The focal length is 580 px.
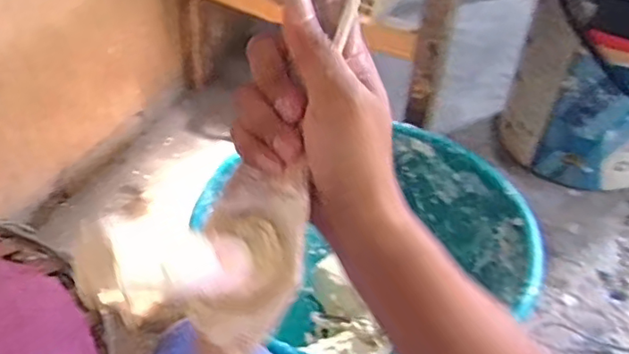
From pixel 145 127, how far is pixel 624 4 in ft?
2.66

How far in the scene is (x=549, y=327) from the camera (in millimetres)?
875

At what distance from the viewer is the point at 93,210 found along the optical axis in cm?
99.0

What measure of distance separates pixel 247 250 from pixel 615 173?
0.94m

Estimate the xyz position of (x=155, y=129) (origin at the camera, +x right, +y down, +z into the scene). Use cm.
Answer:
(-33.3, -9.9, 116.2)

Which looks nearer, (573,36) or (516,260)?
(516,260)

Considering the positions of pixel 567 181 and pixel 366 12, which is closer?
pixel 366 12

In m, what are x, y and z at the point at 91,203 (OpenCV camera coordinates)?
(-0.409, 0.048, 1.004)

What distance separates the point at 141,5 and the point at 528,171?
0.76 m

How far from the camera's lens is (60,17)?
87.5 centimetres

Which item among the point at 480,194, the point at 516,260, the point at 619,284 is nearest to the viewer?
the point at 516,260

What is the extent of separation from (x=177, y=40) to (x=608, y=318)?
2.906 feet

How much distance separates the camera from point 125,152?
109.2cm

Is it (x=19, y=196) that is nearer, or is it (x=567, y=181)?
(x=19, y=196)

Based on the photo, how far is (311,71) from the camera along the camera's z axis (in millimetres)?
292

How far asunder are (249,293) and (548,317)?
2.292ft

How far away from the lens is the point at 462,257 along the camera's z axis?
3.003ft

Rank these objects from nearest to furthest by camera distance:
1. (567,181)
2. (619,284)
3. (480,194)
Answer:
(480,194) < (619,284) < (567,181)

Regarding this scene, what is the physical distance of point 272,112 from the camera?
0.30m

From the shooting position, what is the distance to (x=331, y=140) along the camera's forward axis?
0.29 m

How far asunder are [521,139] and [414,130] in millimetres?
288

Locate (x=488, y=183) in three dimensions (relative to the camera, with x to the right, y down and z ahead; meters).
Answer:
(0.231, 0.011, 0.862)

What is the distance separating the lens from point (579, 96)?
39.00 inches
